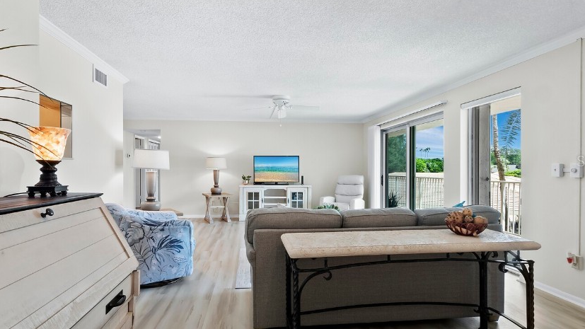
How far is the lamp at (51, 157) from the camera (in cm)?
123.2
